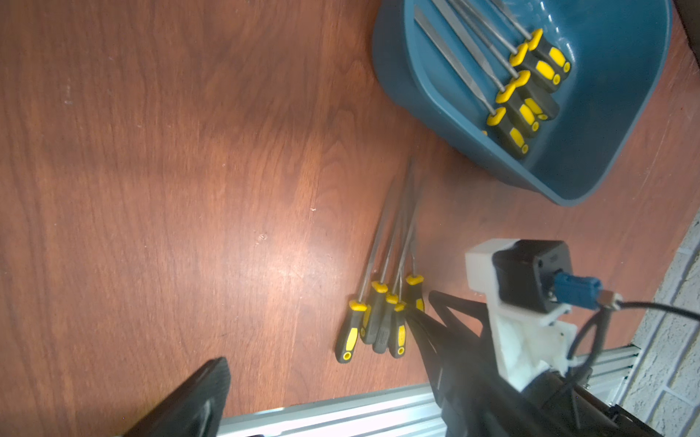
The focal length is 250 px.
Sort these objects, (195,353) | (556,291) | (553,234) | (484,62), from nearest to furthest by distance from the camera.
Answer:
(556,291) < (195,353) < (484,62) < (553,234)

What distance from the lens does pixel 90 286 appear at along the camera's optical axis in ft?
0.532

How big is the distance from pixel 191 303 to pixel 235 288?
0.109 ft

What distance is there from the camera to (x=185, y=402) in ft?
0.214

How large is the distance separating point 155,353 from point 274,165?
6.55 inches

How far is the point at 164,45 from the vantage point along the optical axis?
14.8cm

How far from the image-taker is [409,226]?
24.8 cm

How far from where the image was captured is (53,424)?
173 mm

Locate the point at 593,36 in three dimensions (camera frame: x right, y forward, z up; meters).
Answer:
(0.224, 0.234, 0.157)

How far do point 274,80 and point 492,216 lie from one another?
26.1 centimetres

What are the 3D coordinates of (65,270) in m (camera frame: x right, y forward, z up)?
(-0.185, 0.155, -0.032)

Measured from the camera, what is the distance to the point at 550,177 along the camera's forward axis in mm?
261

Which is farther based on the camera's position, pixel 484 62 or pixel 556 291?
pixel 484 62

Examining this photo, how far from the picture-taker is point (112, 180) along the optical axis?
0.154 m

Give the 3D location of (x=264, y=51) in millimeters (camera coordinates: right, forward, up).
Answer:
(-58, 168, 106)

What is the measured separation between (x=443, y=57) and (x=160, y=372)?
337 millimetres

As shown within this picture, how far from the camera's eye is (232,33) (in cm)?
15.9

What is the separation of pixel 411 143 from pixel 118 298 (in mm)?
254

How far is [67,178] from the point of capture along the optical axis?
145 mm

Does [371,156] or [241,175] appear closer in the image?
[241,175]

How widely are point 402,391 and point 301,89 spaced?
1.101 feet

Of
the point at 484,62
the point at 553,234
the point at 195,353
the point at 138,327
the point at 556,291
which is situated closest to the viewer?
the point at 556,291

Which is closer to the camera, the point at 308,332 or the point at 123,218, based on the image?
the point at 123,218
